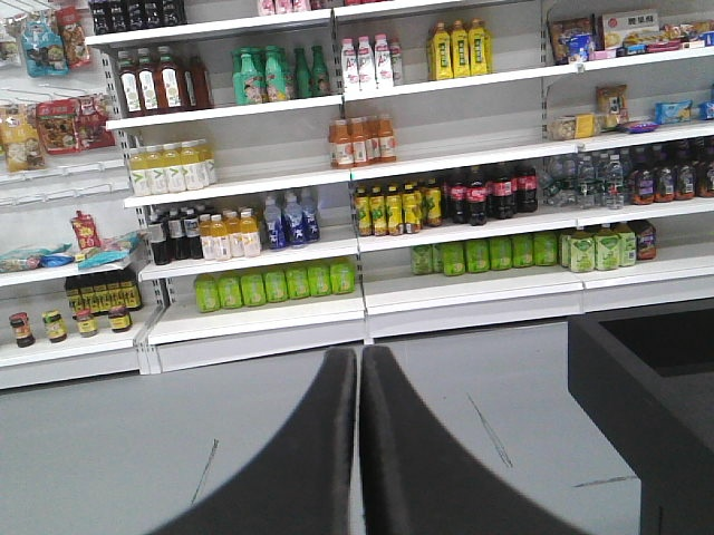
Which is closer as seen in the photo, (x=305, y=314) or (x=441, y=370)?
(x=441, y=370)

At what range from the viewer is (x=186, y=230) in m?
2.255

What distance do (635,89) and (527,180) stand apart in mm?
648

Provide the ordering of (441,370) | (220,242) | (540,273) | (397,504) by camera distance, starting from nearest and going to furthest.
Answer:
(397,504) < (441,370) < (220,242) < (540,273)

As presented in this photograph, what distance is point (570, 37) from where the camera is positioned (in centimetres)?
220.2

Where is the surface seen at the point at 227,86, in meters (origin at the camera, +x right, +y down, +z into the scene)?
(-0.532, -0.687, 2.299)

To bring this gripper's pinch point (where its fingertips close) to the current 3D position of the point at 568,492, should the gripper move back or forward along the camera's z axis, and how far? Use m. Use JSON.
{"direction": "forward", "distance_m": 1.257}

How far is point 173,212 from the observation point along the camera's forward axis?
7.438 ft

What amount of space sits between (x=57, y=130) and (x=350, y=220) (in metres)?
1.278

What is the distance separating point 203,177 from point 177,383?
80.4 cm

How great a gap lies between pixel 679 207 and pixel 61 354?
8.197 feet

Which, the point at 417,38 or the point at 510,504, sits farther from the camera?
the point at 417,38

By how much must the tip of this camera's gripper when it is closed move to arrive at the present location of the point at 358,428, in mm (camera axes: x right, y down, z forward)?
(1, 4, -14)

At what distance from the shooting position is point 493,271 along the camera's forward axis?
245.6 centimetres

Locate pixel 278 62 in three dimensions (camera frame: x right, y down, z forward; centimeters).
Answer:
(-28.6, -70.2, 205.7)

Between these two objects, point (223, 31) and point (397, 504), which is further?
point (223, 31)

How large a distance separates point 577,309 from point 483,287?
1.255ft

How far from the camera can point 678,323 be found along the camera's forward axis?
62.0 centimetres

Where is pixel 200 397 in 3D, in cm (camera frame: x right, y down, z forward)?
(-56.2, 53.1, 201.5)

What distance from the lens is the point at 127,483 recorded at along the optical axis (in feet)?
5.273

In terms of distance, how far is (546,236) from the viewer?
2397 millimetres

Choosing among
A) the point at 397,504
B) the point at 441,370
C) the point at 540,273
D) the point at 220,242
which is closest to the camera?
the point at 397,504

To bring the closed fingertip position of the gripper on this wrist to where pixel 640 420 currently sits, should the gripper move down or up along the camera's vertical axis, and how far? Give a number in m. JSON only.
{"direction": "down", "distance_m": 0.126}

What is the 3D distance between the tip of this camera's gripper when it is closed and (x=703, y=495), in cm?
43.7

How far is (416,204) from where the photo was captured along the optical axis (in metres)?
2.256

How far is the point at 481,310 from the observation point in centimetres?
224.9

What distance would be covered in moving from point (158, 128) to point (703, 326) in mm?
2166
